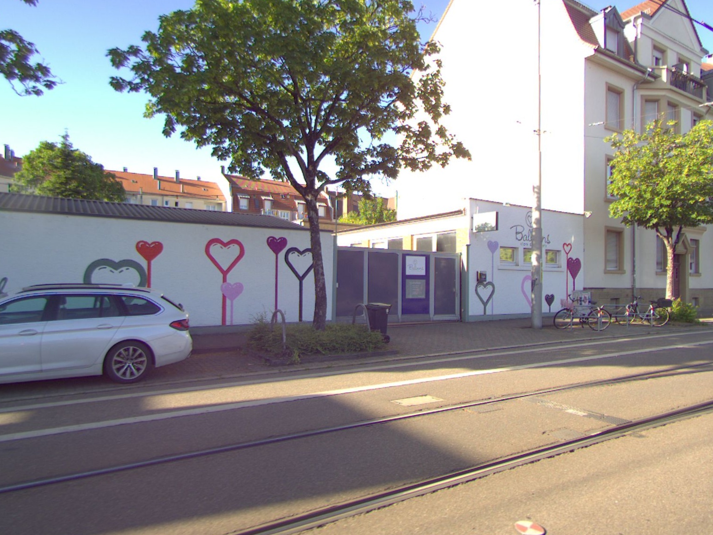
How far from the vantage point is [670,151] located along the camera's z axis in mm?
17531

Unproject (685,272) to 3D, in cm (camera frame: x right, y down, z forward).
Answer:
(1734, 27, 2554)

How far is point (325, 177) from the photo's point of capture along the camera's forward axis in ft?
34.2

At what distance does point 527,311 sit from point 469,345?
8182 mm

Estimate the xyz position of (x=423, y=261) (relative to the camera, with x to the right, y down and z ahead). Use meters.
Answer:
(2.23, -0.18, 15.88)

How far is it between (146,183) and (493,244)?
61984mm

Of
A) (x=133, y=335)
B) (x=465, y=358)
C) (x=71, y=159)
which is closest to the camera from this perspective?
(x=133, y=335)

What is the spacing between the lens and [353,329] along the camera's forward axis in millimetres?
10311

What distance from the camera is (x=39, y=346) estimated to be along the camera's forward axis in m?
6.36

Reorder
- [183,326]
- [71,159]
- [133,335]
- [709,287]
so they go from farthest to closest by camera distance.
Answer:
[71,159] → [709,287] → [183,326] → [133,335]

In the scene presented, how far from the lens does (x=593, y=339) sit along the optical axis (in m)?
12.7

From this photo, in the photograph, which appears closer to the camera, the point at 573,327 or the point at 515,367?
the point at 515,367

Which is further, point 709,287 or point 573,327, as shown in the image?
point 709,287

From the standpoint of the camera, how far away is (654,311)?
58.4 feet

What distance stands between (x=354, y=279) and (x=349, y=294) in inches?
17.8

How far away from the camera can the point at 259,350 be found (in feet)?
30.4

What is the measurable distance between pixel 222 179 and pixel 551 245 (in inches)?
2447

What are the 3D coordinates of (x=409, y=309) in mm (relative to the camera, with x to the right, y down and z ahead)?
(1730, 1353, 15471)

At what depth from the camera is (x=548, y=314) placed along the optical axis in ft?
60.3

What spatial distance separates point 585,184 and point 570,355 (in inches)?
539

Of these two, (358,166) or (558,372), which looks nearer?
(558,372)

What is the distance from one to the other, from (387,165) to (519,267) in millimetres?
9817

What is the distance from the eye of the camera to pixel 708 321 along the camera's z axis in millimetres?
18960
